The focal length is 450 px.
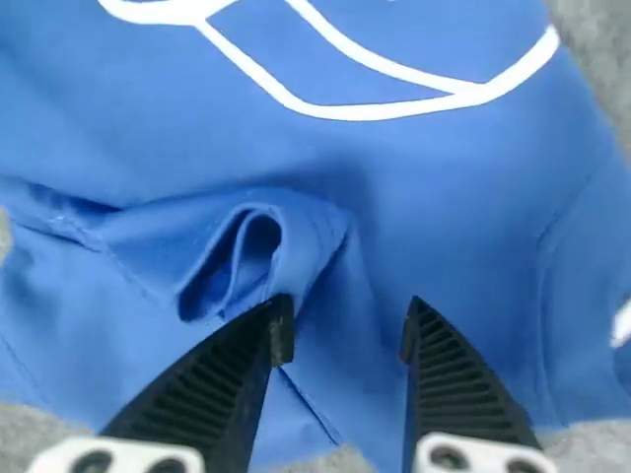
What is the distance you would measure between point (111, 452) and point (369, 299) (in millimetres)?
89

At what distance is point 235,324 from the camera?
11.1 centimetres

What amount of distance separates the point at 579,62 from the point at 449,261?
2.72 inches

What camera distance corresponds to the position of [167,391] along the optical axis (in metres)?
0.089

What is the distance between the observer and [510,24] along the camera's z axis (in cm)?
12.3

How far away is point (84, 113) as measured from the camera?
123 millimetres

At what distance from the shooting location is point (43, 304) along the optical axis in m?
0.141

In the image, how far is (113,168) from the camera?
0.419ft

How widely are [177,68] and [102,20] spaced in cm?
2.3

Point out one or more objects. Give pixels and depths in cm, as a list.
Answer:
- blue shirt [394,168]: 13.0 cm

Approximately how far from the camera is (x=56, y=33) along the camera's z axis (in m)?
0.122

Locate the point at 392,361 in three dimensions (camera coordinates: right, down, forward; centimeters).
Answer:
(2.8, 4.3, 15.2)

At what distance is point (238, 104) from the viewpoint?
0.129 metres

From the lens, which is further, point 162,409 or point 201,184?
point 201,184

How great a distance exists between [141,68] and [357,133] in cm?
6.3

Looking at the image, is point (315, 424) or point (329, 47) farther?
point (315, 424)

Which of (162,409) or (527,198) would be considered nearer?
(162,409)

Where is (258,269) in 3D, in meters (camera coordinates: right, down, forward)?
(-0.016, 0.011, 0.132)
